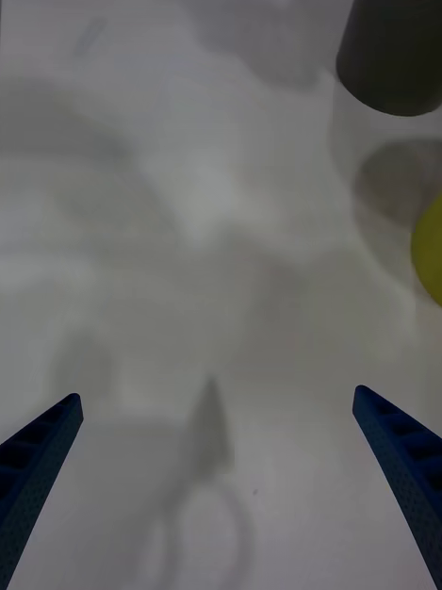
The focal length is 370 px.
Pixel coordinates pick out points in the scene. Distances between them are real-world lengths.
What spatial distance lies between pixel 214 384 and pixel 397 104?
428 millimetres

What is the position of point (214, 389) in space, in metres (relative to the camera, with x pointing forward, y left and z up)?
(0.318, 0.006, -0.081)

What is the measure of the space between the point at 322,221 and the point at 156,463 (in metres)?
0.290

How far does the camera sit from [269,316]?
1.150 ft

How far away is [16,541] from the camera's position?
0.089 meters

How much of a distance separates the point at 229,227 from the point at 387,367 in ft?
0.675

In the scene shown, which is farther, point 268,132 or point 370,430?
point 268,132

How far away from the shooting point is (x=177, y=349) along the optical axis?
32.7cm

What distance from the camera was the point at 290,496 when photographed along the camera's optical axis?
299 millimetres

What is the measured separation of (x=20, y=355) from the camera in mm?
308

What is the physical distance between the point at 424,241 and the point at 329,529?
28.4cm

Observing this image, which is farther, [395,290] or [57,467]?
[395,290]

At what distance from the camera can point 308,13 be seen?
550mm

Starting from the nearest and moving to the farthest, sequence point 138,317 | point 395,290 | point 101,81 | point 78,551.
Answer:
point 78,551, point 138,317, point 395,290, point 101,81

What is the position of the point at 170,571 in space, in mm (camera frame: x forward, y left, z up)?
(267, 37, -203)

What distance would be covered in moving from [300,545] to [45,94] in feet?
1.712

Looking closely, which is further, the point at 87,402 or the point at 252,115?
the point at 252,115

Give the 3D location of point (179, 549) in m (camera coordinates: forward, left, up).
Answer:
(0.273, 0.031, -0.190)

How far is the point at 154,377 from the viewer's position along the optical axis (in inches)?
12.42

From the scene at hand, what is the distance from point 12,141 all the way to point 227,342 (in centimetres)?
31.2

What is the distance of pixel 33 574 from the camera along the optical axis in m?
0.253

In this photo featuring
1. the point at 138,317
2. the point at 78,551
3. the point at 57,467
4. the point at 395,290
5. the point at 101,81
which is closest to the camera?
the point at 57,467

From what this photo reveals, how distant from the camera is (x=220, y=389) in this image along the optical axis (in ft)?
1.046
